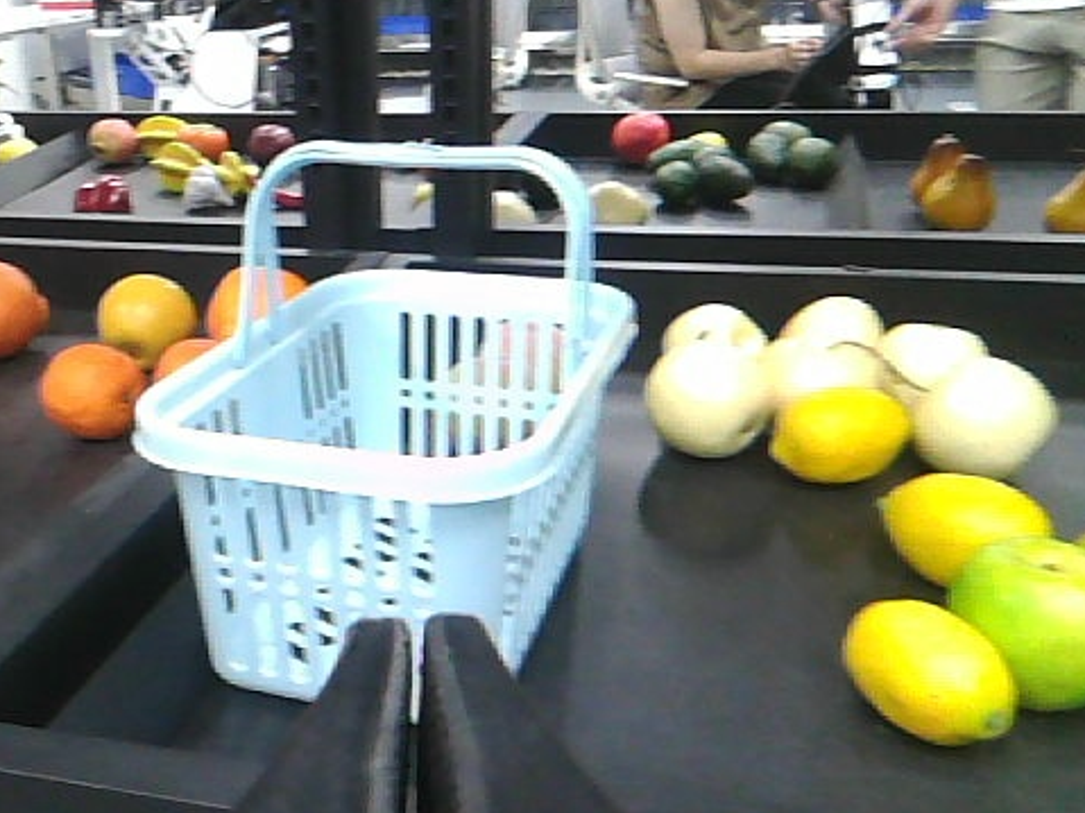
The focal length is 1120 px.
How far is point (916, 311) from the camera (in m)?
0.958
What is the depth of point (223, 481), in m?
0.496
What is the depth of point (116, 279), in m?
1.166
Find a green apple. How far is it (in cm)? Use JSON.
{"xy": [1049, 601], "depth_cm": 51.0}
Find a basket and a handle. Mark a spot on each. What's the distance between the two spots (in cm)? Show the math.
Basket: pixel (415, 411), depth ~ 73.6 cm
Handle: pixel (325, 150), depth ~ 57.0 cm
Offset in the image plane ~ 14.0 cm
Depth offset = 73.6 - 57.0 = 16.6 cm
Total distance = sqrt(offset in the image plane**2 + depth offset**2) = sqrt(14.0**2 + 16.6**2) = 21.7 cm
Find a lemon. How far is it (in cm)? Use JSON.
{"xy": [943, 512], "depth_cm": 61.7}
